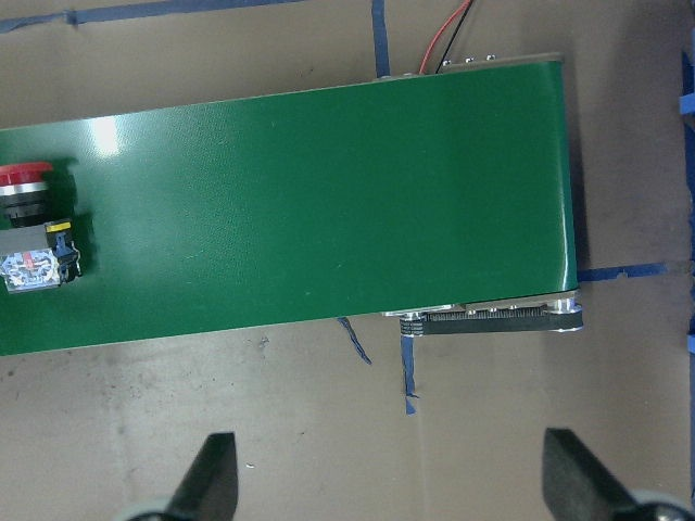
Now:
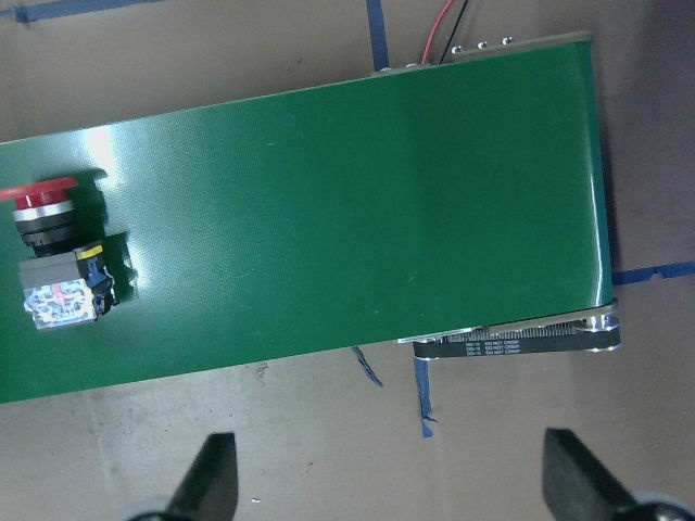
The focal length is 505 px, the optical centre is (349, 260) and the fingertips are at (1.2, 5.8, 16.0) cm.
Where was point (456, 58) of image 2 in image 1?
[446, 69]
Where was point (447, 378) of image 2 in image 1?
[431, 357]
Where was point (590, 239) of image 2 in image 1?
[558, 232]
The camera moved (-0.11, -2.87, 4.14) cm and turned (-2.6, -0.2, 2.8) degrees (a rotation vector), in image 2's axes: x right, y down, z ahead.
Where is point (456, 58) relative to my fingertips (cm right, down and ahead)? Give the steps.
In image 1: (446, 69)
Lens distortion: small, but there's too little parallax to triangulate reliably
Depth ≈ 27.7 cm
Right of the camera = (x - centre x) × depth / focal length = (456 - 349) × 27.7 / 505 = 5.9 cm
Down from the camera = (y - centre y) × depth / focal length = (58 - 260) × 27.7 / 505 = -11.1 cm
Offset = (right, down, depth) - fingertips = (5.9, -11.1, 27.7) - (1.2, 5.8, 16.0) = (4.7, -16.9, 11.7) cm
Would closing now pinch that exact spot? no
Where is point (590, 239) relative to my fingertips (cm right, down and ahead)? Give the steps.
In image 1: (558, 232)
Lens distortion: small
Corrected for the turn = (558, 232) rotated by (2.6, 0.2, -2.8) degrees = (559, 199)
Parallax in y = 199 - 239 = -40 px
Pixels from centre = 199 - 260 = -61 px
Depth = (focal length × move down - pixels from centre × move ahead) / parallax = (505 × (-2.87) - (-61) × 4.14) / (-40) = (-1449.35 - (-252.54)) / (-40) = -1196.81 / (-40) = 29.9 cm
Right of the camera = (x - centre x) × depth / focal length = (590 - 349) × 29.9 / 505 = 14.3 cm
Down from the camera = (y - centre y) × depth / focal length = (239 - 260) × 29.9 / 505 = -1.2 cm
Offset = (right, down, depth) - fingertips = (14.3, -1.2, 29.9) - (1.2, 5.8, 16.0) = (13.1, -7.0, 13.9) cm
Would closing now pinch that exact spot? no
